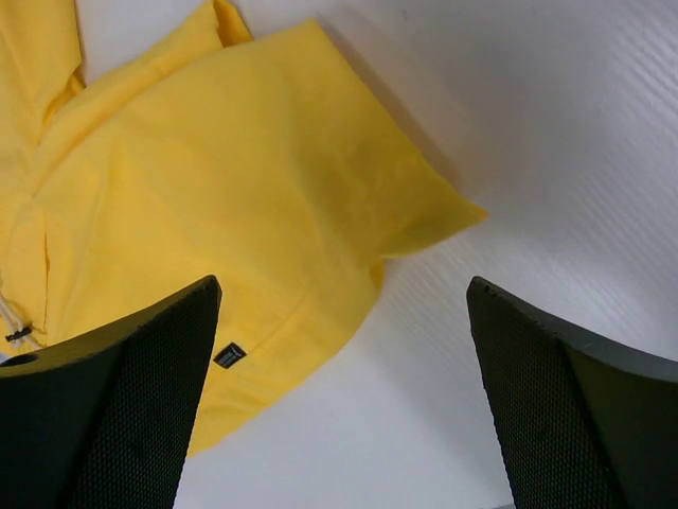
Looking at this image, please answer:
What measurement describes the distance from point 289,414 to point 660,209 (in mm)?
283

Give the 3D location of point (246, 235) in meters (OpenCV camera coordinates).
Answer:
(-0.061, -0.013, 0.257)

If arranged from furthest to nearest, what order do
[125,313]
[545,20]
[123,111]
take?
[125,313]
[123,111]
[545,20]

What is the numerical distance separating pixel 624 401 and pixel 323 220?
18.7 centimetres

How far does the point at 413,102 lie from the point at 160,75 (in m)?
0.16

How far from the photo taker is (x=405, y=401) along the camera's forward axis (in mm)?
275

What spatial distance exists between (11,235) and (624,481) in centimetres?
53.6

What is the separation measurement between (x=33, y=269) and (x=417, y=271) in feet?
1.38

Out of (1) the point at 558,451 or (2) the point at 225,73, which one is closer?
(1) the point at 558,451

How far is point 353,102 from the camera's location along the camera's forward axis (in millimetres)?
211

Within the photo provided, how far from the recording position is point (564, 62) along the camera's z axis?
0.556 feet

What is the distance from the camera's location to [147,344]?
3.67 inches

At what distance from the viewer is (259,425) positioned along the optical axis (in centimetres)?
36.3

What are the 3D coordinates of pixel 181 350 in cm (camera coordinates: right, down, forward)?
(-4.4, 2.5, 11.1)

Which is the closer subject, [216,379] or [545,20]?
[545,20]

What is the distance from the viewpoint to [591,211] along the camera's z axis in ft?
0.60

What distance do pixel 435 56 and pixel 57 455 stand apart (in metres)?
0.20

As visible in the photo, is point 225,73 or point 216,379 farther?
point 216,379

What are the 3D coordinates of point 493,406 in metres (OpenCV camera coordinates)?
(0.043, 0.043, 0.118)

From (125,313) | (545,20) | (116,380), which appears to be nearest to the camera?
(116,380)

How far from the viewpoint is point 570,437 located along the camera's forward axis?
80 millimetres

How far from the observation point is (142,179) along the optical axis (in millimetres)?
280

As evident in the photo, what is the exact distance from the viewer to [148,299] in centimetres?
35.5
